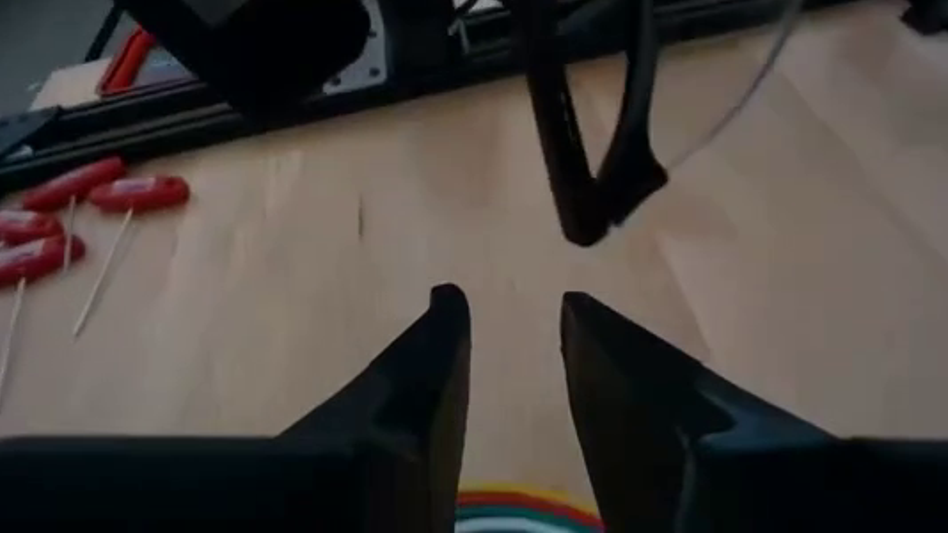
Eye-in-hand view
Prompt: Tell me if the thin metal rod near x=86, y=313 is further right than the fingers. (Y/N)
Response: N

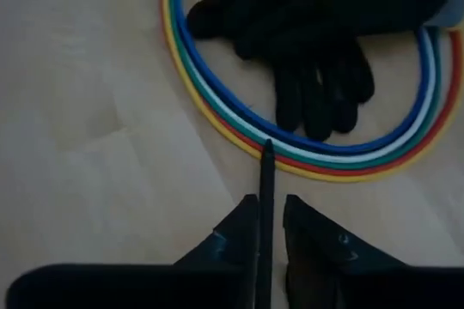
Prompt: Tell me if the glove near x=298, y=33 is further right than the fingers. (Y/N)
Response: Y

